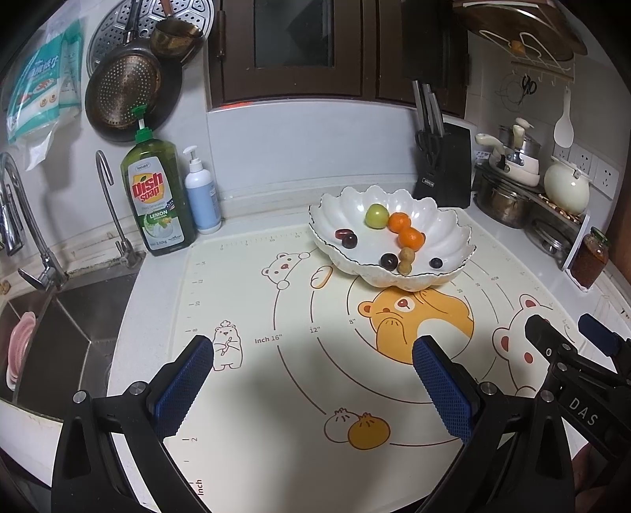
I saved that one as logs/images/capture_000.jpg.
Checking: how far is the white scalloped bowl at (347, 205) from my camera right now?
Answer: Roughly 0.474 meters.
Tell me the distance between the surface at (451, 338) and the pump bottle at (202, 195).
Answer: Roughly 0.487 meters.
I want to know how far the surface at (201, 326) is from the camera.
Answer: Roughly 0.300 meters.
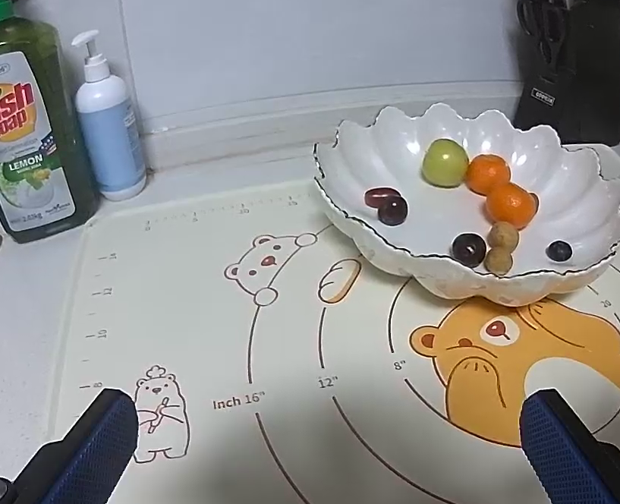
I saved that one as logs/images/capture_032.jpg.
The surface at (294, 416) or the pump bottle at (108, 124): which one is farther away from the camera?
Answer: The pump bottle at (108, 124).
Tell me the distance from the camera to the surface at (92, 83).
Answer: Roughly 0.415 meters.
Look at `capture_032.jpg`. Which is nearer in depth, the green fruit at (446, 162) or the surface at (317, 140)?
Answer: The green fruit at (446, 162).
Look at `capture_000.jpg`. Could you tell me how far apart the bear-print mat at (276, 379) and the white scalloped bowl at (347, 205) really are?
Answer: Roughly 0.355 meters.
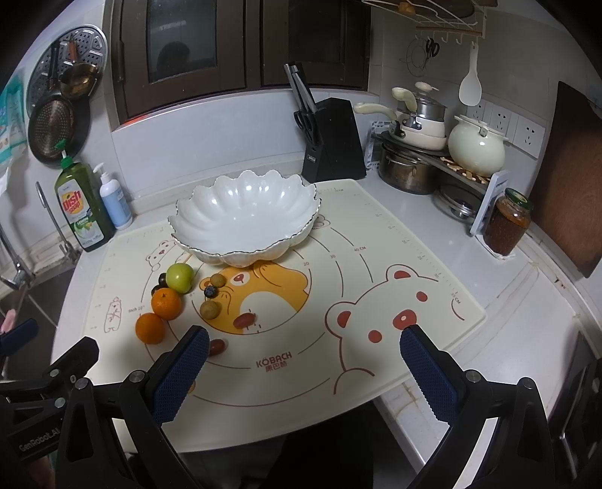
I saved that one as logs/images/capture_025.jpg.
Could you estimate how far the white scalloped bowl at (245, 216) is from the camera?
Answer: Roughly 0.479 meters.
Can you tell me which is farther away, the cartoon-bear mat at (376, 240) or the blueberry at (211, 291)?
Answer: The cartoon-bear mat.
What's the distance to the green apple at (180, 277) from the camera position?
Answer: Roughly 0.312 meters.
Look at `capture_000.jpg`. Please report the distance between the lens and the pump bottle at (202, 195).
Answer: Roughly 0.425 meters.
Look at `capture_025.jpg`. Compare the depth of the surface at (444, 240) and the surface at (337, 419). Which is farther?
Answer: The surface at (444, 240).
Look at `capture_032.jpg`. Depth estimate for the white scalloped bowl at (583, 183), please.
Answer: Roughly 0.401 meters.
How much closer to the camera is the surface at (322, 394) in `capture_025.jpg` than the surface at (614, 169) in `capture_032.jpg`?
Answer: 0.287 meters.
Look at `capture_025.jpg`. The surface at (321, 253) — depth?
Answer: Roughly 0.408 meters.
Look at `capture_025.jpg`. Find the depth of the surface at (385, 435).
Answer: Roughly 0.201 meters.
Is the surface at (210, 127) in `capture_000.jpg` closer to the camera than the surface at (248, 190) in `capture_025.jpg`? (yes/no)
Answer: Yes.
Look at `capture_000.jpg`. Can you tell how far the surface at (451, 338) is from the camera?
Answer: Roughly 0.277 meters.
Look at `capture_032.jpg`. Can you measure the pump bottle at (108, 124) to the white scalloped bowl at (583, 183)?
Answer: Roughly 0.480 meters.
